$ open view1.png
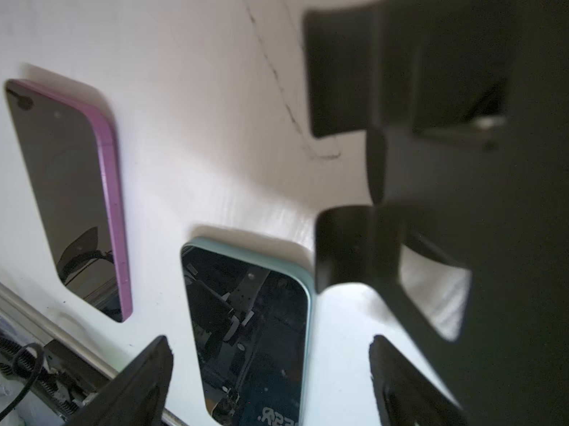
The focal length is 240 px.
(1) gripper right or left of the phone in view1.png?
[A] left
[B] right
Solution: [B] right
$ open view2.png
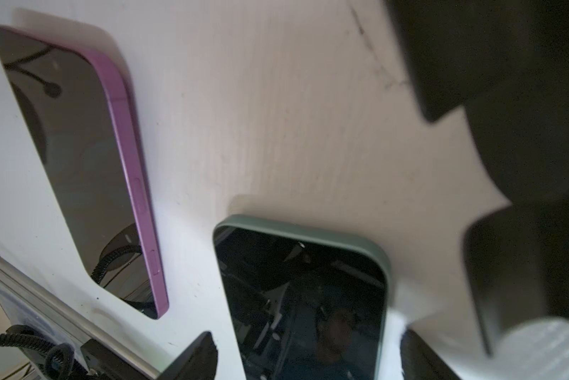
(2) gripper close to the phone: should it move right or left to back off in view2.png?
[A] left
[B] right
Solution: [B] right
